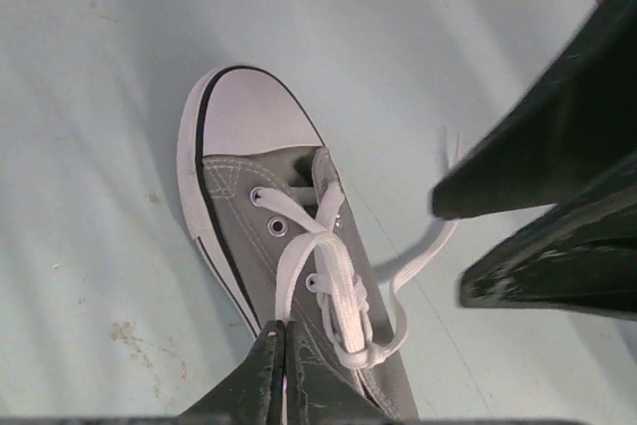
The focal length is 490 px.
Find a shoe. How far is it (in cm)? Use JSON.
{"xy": [271, 227], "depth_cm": 22.7}
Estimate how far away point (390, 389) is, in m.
0.224
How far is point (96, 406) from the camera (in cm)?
21.7
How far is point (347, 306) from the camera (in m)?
0.206
